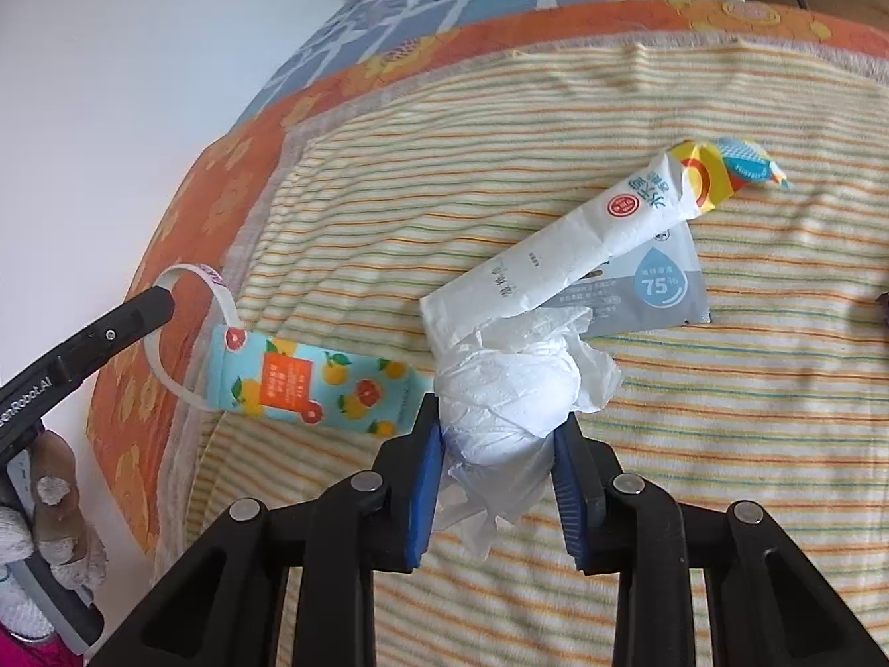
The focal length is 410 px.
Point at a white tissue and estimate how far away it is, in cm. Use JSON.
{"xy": [511, 383], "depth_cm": 9.9}
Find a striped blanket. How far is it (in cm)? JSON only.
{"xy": [791, 404], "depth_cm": 12.7}
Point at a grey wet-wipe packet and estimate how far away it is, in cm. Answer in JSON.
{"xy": [651, 287], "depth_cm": 16.8}
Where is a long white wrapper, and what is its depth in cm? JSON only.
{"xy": [654, 197], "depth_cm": 16.6}
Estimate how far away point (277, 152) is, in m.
0.435
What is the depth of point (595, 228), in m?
0.173
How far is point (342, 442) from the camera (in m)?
0.192
